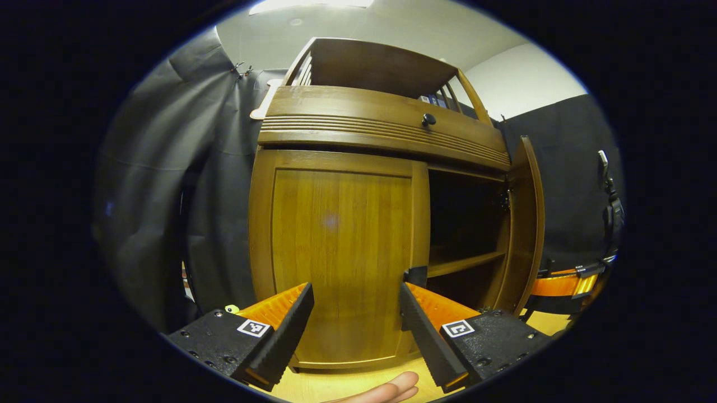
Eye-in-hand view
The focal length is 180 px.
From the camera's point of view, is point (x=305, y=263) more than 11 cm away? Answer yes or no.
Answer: Yes.
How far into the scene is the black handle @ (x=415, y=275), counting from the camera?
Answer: Approximately 23.7 cm.
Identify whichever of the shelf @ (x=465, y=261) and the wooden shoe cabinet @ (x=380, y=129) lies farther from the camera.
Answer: The shelf.
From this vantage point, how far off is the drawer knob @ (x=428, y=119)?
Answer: Approximately 25.6 cm.
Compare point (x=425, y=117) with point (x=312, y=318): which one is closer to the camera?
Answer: Point (x=312, y=318).
